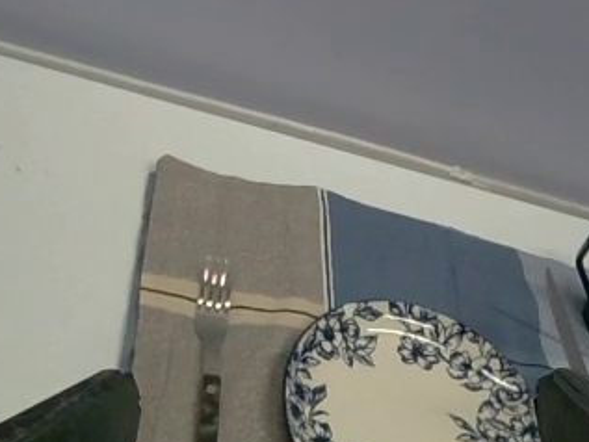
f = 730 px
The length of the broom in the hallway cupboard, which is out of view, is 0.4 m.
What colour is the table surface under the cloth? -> White.
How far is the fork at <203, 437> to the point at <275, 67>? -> They're about 38.9 cm apart.
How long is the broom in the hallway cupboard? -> 0.4 m.
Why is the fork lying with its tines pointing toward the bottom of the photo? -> It isn't; its tines point toward the top.
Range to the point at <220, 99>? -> Looks like 74.2 cm.
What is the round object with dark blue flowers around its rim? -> It is a plate with a floral border.
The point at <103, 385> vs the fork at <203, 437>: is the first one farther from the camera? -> No.
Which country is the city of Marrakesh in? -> Marrakesh is in Morocco.
